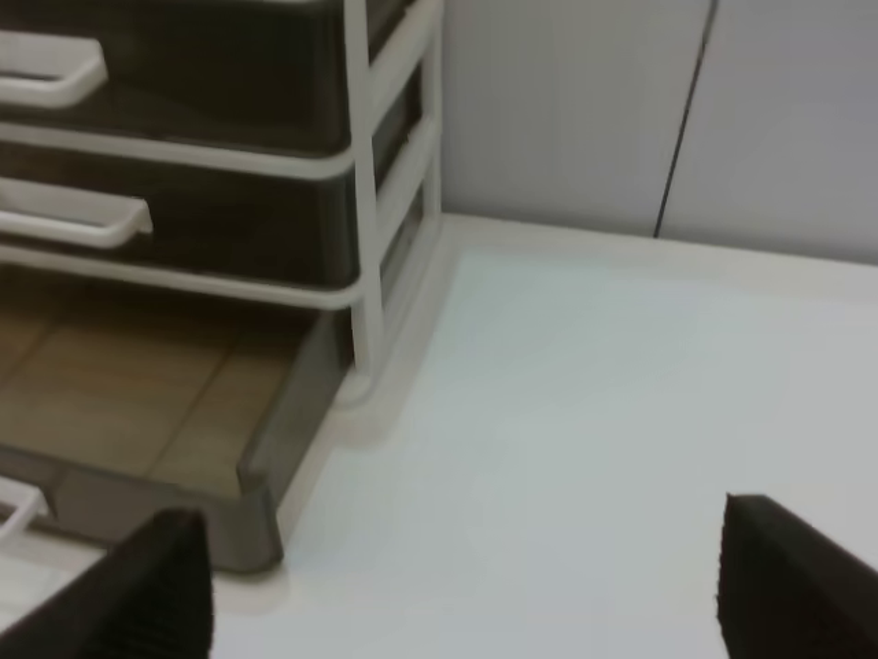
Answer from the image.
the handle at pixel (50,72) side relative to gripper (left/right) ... left
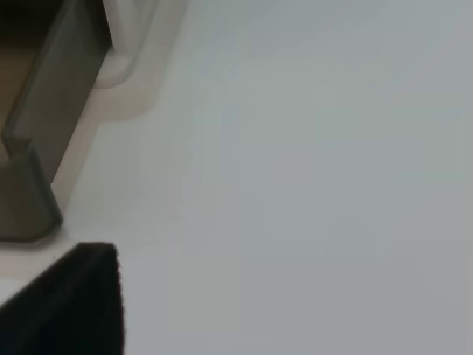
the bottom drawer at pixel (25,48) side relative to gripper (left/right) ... left
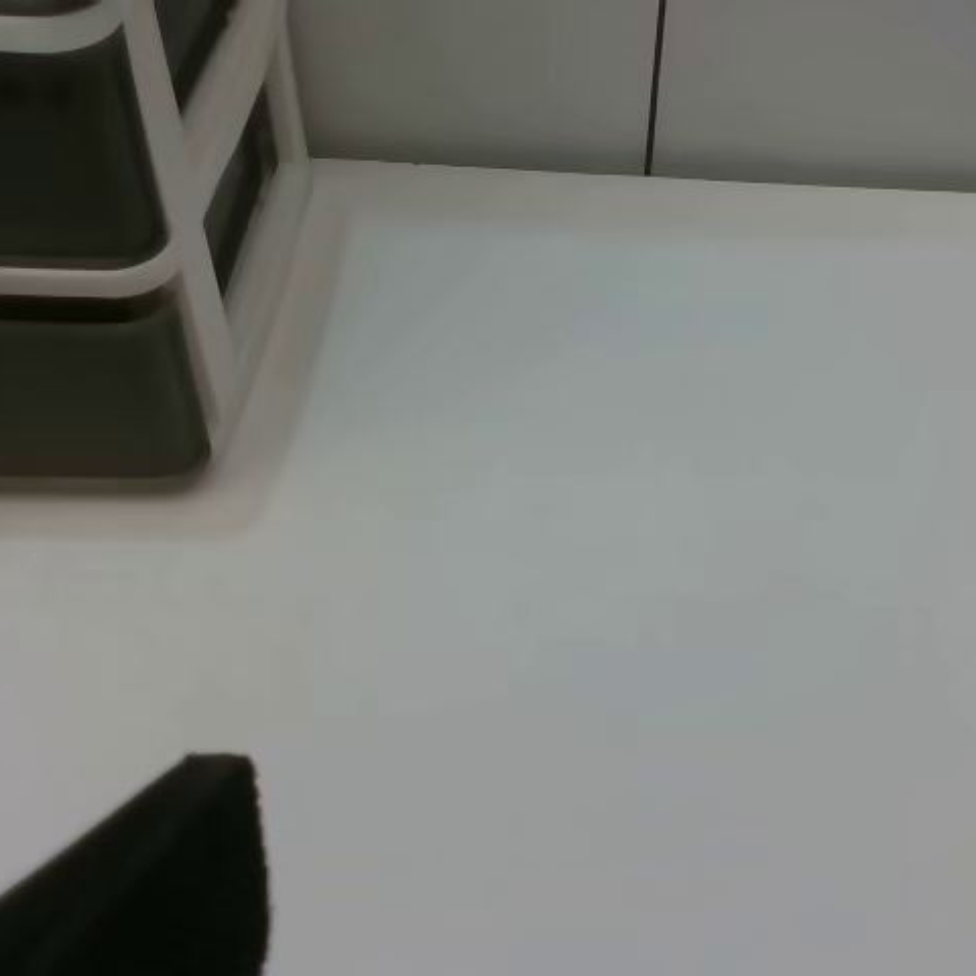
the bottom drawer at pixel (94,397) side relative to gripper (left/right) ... left
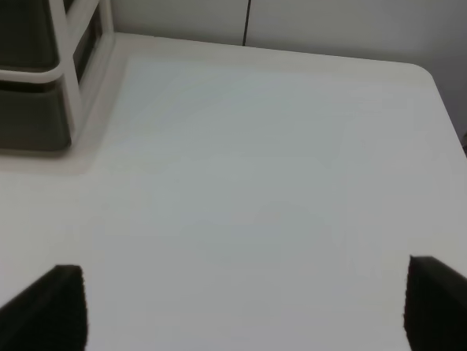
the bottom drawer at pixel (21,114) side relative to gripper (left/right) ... left
